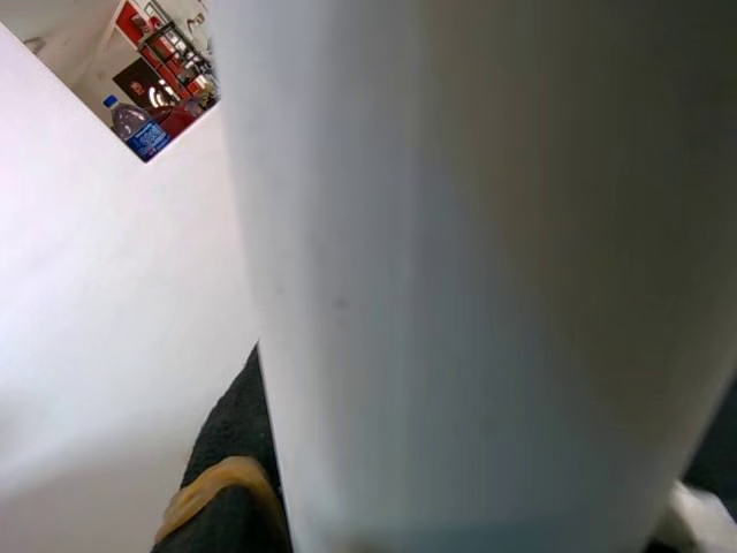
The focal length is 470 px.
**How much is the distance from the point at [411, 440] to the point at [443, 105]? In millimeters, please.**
around 35 mm

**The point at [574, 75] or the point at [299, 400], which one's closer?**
the point at [574, 75]

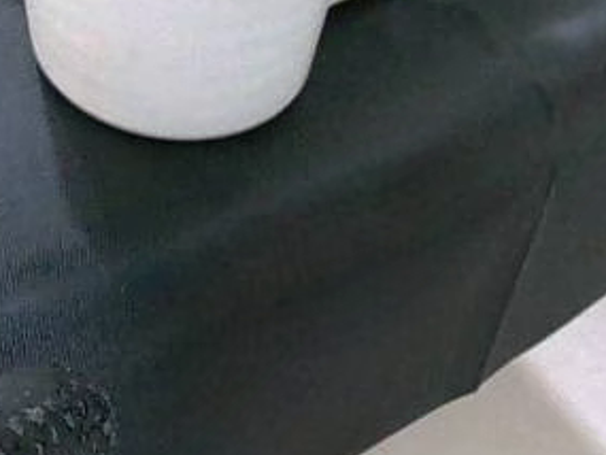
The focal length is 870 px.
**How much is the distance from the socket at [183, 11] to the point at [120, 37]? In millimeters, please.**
around 16 mm

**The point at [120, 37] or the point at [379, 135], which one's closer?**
the point at [120, 37]

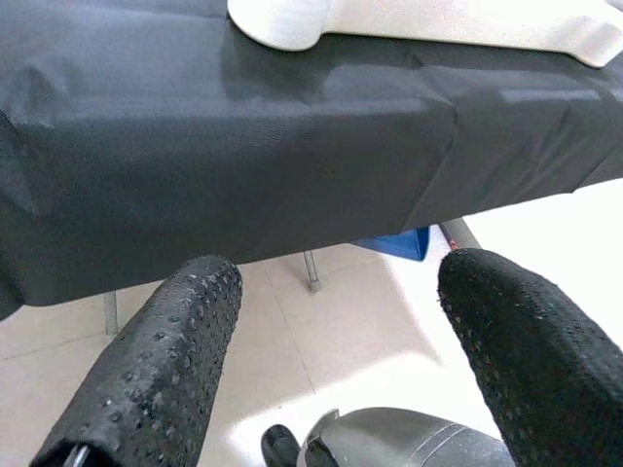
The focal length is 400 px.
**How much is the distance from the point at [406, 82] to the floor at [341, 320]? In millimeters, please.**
around 776 mm

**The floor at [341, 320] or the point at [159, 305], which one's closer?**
the point at [159, 305]

